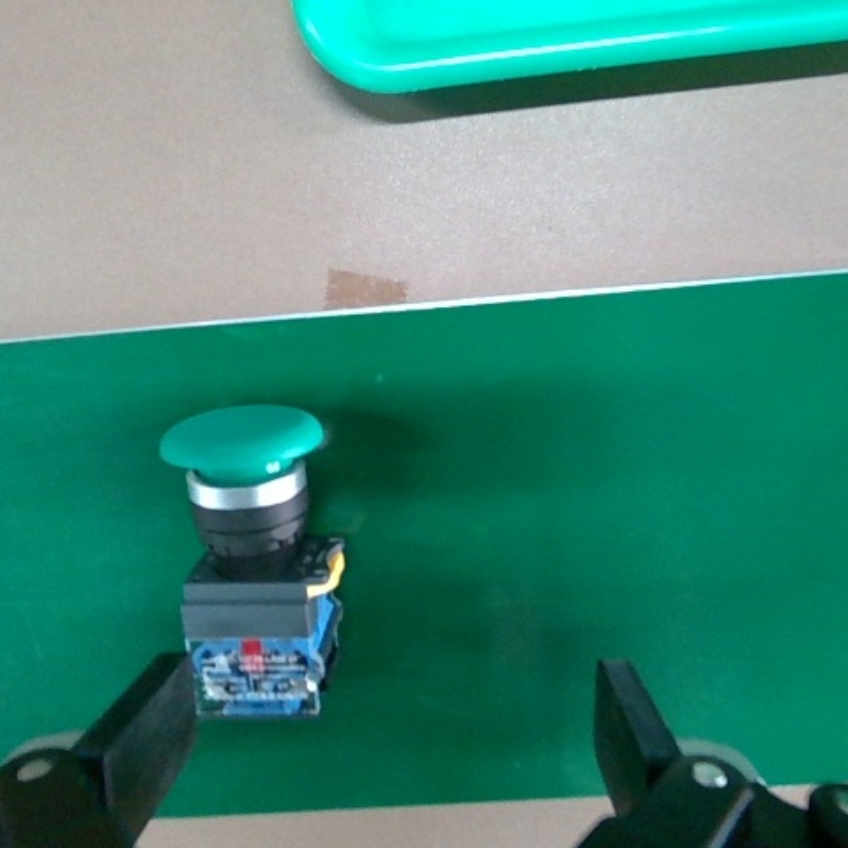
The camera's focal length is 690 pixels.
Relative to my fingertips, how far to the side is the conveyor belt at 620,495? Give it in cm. right 5.9
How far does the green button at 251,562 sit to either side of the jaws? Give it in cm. left 3.6
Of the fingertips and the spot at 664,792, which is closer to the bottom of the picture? the spot at 664,792
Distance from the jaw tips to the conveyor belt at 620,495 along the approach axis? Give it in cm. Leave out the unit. 2.6
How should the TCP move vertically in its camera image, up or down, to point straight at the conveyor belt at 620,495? up
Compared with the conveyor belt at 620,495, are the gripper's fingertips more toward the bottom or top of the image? bottom
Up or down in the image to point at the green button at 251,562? up
